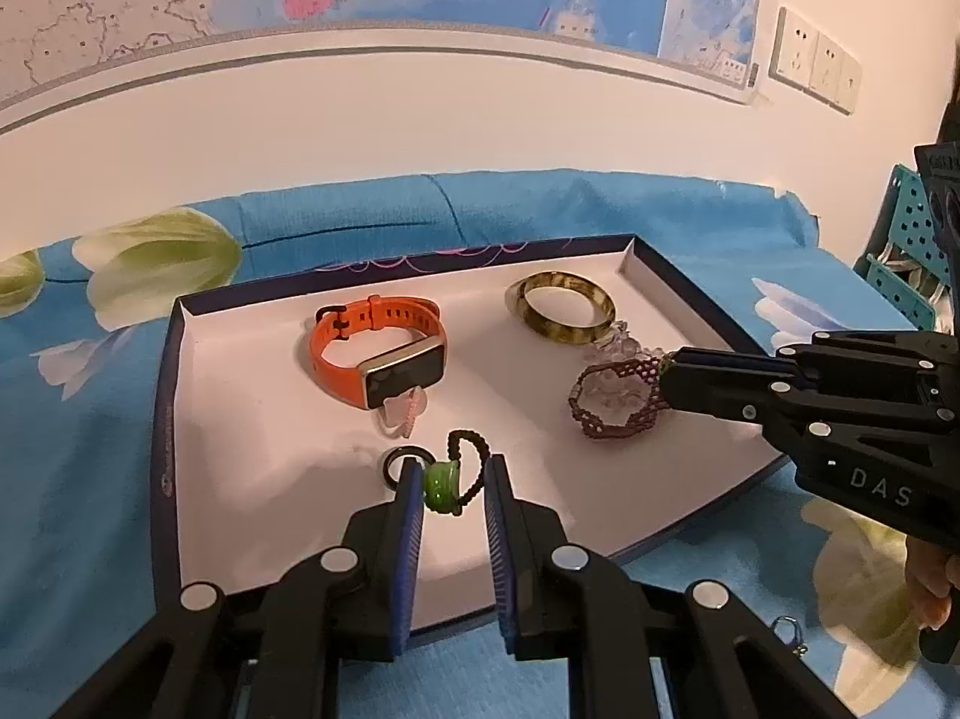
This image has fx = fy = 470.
First claim: the orange watch is closer to the camera than the green stone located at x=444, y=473. Second claim: the green stone is closer to the camera than the orange watch. Which should be rejected, the first claim or the second claim?
Answer: the first claim
If a depth map placed the orange watch at the distance where the green stone really is, would the mapped distance for the orange watch be too low or too high?
Answer: too low
Treating the image as a 2D array with row 0 at the bottom, is the orange watch in a lower-numbered row than the green stone?
Answer: no
